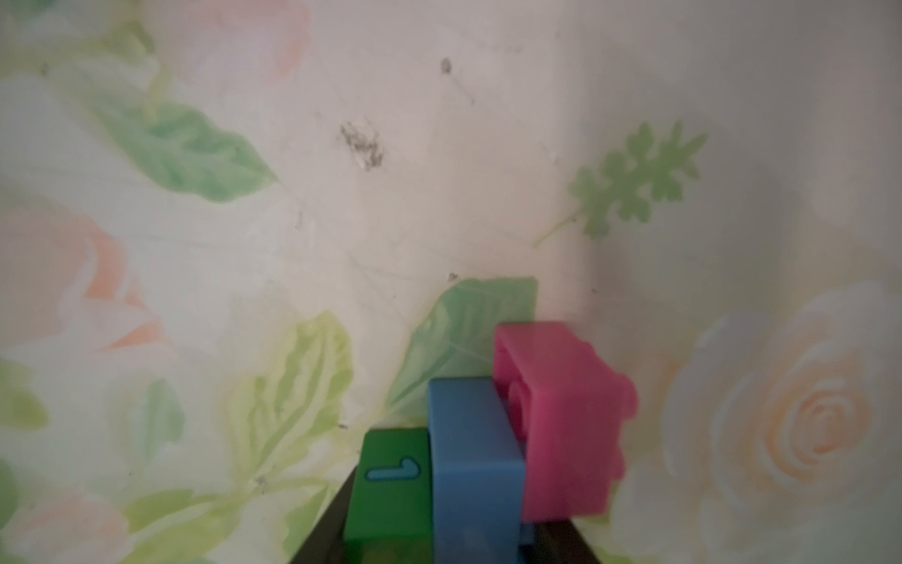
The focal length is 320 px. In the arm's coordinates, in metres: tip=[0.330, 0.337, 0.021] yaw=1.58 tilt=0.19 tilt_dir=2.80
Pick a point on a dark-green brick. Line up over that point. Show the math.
Dark-green brick: pixel (391, 483)
Where the gripper would land: (442, 445)
Error right in the image ≈ -0.014 m
Error up in the image ≈ 0.010 m, after correcting for the viewing angle (in raw pixels, the point is below the landing spot)
Image right, in the arm's axes = (cos(yaw), sin(yaw)) = (cos(1.58), sin(1.58)) = (-0.009, 1.000)
Image up, in the arm's axes = (-sin(yaw), cos(yaw)) = (-1.000, -0.009)
Move = error right * image right + error up * image up = -0.014 * (-0.009, 1.000) + 0.010 * (-1.000, -0.009) = (-0.010, -0.014) m
New position = tip + move = (0.330, 0.337) + (-0.010, -0.014) = (0.320, 0.323) m
Length of the move = sqrt((-0.010)^2 + (-0.014)^2) = 0.017 m
Lined up already (within 0.02 m)? 0.017 < 0.02, so yes
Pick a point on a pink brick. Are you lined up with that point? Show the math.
Pink brick: pixel (561, 420)
Where the gripper would land: (442, 445)
Error right in the image ≈ 0.022 m
Error up in the image ≈ 0.034 m
Image right, in the arm's axes = (cos(yaw), sin(yaw)) = (cos(1.58), sin(1.58)) = (-0.009, 1.000)
Image up, in the arm's axes = (-sin(yaw), cos(yaw)) = (-1.000, -0.009)
Move = error right * image right + error up * image up = 0.022 * (-0.009, 1.000) + 0.034 * (-1.000, -0.009) = (-0.034, 0.022) m
New position = tip + move = (0.330, 0.337) + (-0.034, 0.022) = (0.296, 0.359) m
Length of the move = sqrt((-0.034)^2 + 0.022^2) = 0.040 m
Lined up (within 0.02 m)? 0.040 >= 0.02, so no
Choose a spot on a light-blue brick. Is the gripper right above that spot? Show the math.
Light-blue brick: pixel (473, 463)
Where the gripper would land: (442, 445)
Error right in the image ≈ 0.004 m
Error up in the image ≈ 0.025 m, after correcting for the viewing angle (in raw pixels, the point is below the landing spot)
Image right, in the arm's axes = (cos(yaw), sin(yaw)) = (cos(1.58), sin(1.58)) = (-0.009, 1.000)
Image up, in the arm's axes = (-sin(yaw), cos(yaw)) = (-1.000, -0.009)
Move = error right * image right + error up * image up = 0.004 * (-0.009, 1.000) + 0.025 * (-1.000, -0.009) = (-0.025, 0.004) m
New position = tip + move = (0.330, 0.337) + (-0.025, 0.004) = (0.305, 0.341) m
Length of the move = sqrt((-0.025)^2 + 0.004^2) = 0.025 m
Lined up (within 0.02 m)? 0.025 >= 0.02, so no
